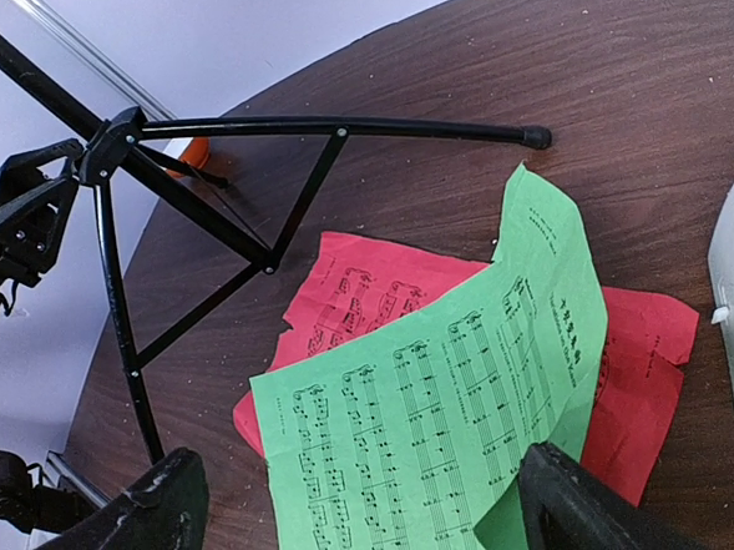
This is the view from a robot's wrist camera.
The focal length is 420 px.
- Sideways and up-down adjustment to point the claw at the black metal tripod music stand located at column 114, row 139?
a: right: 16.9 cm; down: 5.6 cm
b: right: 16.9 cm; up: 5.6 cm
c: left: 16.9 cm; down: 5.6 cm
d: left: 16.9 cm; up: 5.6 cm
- d
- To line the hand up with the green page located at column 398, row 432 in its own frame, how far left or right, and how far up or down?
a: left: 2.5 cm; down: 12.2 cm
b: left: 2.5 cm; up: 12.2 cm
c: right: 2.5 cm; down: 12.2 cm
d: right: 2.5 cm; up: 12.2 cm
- c
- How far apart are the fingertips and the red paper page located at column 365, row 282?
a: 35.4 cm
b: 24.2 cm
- b
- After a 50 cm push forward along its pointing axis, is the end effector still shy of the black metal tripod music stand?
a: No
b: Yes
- a
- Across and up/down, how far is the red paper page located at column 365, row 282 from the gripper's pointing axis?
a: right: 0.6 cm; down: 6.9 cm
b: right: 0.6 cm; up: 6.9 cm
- a
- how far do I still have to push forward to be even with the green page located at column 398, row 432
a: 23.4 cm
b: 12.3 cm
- b
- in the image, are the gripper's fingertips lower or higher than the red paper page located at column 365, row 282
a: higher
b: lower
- b
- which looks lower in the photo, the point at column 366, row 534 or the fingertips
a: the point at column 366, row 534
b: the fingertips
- a
